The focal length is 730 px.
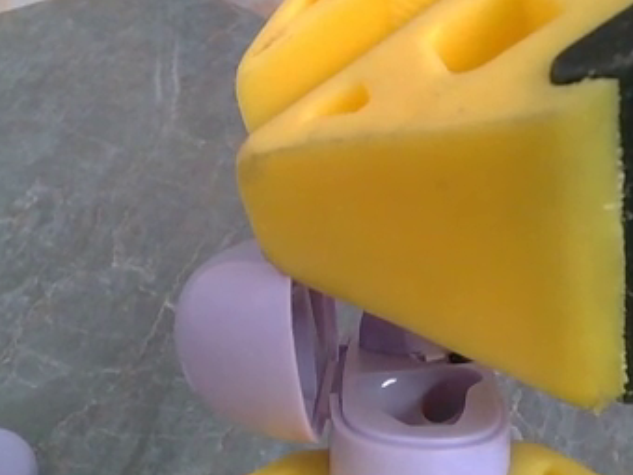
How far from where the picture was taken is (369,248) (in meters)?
0.068

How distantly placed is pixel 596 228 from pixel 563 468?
37 millimetres

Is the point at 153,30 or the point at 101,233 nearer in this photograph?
the point at 101,233

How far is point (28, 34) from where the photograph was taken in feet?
2.117

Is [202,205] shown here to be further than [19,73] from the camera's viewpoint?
No

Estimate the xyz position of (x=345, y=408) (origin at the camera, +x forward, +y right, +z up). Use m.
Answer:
(0.079, 0.003, -0.018)

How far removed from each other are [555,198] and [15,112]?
0.560m

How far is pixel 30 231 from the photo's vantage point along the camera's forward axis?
18.18 inches

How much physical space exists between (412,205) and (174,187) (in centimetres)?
46.6

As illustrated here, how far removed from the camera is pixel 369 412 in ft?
0.256

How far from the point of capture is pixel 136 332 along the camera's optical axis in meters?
0.413

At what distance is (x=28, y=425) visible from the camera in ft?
1.185

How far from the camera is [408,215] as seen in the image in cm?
6.3

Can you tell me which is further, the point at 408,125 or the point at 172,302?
the point at 172,302

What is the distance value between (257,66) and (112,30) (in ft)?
2.085

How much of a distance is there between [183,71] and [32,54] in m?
0.118

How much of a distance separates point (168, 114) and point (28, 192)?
5.31 inches

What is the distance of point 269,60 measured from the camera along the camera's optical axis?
8.4cm

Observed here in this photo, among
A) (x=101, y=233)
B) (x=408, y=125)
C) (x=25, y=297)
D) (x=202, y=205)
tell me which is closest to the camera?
(x=408, y=125)

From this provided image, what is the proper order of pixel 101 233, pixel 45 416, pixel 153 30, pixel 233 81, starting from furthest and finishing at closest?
pixel 153 30
pixel 233 81
pixel 101 233
pixel 45 416

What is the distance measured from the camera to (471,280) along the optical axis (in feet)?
0.208

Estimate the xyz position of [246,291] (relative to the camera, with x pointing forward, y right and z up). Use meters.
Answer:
(0.081, -0.007, -0.006)

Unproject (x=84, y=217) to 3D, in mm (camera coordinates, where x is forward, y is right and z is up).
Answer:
(480, -144, 13)
